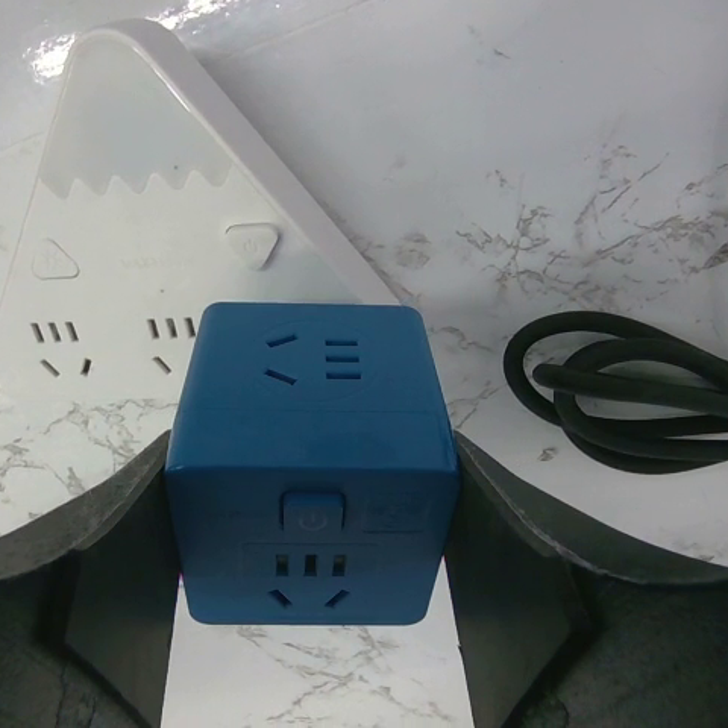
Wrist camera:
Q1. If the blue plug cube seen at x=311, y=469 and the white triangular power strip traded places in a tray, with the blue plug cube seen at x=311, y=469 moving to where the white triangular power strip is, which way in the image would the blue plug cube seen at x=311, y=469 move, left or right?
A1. left

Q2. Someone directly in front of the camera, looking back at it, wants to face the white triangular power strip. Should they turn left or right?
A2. right

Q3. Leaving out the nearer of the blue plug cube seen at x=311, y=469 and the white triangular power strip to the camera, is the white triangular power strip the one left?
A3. yes

